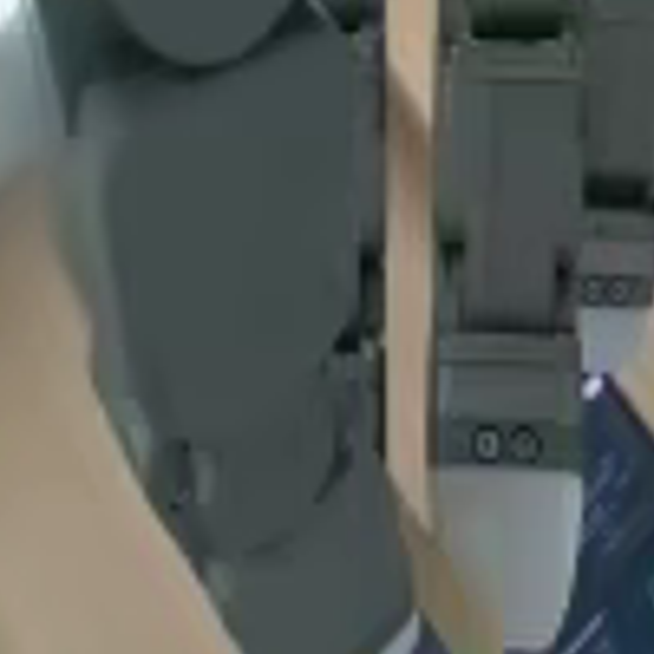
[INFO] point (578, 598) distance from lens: 0.90 metres
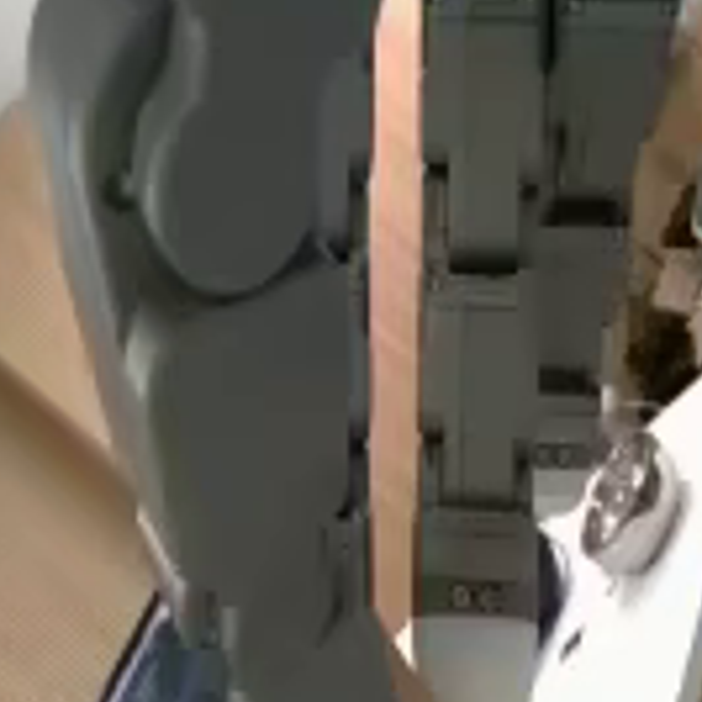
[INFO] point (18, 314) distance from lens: 2.49 metres
